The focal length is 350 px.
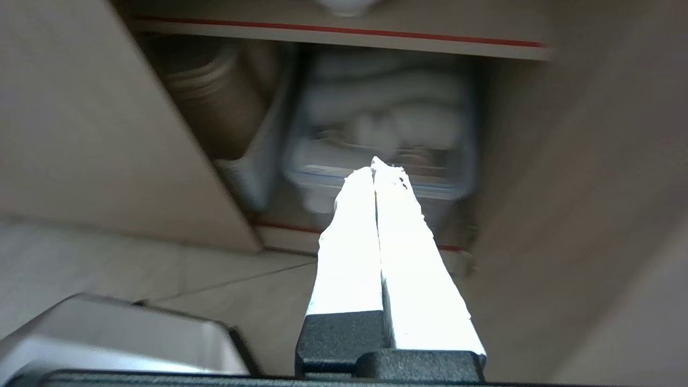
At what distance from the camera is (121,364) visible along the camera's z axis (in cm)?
44.7

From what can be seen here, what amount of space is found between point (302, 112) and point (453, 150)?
0.27 meters

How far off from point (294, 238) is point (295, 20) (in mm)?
428

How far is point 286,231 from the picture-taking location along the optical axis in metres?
0.70

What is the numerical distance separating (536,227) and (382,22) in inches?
11.24

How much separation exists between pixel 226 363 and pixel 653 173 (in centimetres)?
47.1

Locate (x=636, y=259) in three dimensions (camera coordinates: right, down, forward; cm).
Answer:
(18.6, 4.3, 21.9)

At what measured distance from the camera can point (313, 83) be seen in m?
0.64

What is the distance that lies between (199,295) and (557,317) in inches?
26.52

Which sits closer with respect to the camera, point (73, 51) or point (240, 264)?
point (73, 51)

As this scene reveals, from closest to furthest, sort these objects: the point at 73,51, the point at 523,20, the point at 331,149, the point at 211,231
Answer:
the point at 73,51, the point at 523,20, the point at 331,149, the point at 211,231

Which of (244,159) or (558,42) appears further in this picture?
(244,159)

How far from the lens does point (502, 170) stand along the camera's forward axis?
1.534ft

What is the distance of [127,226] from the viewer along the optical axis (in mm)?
728

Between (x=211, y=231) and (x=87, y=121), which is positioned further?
(x=211, y=231)

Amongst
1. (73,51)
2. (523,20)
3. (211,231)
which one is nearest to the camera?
(73,51)

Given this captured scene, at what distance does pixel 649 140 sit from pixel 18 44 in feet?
1.67

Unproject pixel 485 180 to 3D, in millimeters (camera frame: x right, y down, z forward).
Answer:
(217, -20, 539)

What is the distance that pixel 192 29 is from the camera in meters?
0.42

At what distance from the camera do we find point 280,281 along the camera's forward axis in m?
0.75

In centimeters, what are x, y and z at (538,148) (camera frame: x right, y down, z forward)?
(20.2, -4.8, 36.3)

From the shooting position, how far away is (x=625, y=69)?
0.766ft

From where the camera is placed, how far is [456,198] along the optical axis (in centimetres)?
50.8
